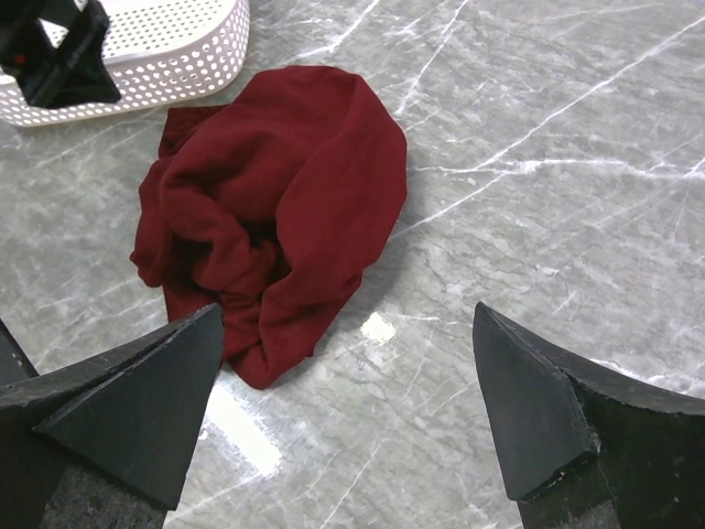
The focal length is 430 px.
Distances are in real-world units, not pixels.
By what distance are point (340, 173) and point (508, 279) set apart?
16.1cm

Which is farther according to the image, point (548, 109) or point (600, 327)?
point (548, 109)

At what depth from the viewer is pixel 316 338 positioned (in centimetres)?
34.3

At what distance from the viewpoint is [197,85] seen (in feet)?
1.504

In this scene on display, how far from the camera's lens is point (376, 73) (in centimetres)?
46.7

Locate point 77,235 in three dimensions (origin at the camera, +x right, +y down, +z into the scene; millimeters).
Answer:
(-289, -28, 437)

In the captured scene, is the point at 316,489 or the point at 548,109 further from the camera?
the point at 548,109

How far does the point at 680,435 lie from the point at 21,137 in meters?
0.657

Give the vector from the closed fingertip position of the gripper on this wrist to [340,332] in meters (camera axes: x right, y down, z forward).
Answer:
(-0.011, 0.039, 0.208)

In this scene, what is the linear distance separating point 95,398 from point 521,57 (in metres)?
0.490

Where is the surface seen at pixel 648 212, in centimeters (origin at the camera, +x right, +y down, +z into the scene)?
(24.2, -4.2, 36.2)

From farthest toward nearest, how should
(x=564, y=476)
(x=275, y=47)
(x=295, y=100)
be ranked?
(x=275, y=47) → (x=295, y=100) → (x=564, y=476)

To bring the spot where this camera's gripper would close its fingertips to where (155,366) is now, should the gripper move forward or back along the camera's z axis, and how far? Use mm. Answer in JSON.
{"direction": "back", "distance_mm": 48}

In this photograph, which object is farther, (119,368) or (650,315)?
(650,315)

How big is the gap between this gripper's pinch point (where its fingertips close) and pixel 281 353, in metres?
0.196

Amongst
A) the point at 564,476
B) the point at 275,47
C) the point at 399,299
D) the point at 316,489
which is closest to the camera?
the point at 564,476

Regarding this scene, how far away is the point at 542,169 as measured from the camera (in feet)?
1.287

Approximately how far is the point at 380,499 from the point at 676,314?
262 mm

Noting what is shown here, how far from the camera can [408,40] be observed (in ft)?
1.576

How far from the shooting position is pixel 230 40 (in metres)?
0.441

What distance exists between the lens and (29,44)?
0.325 metres

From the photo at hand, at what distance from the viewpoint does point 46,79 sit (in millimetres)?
325

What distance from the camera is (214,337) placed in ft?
0.463

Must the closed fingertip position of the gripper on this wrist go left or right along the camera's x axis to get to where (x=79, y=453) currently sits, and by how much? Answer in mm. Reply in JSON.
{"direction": "left", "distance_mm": 44}

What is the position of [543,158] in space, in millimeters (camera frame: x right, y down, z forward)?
(168, -96, 397)

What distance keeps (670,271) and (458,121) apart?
226 mm

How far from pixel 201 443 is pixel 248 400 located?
4.8 cm
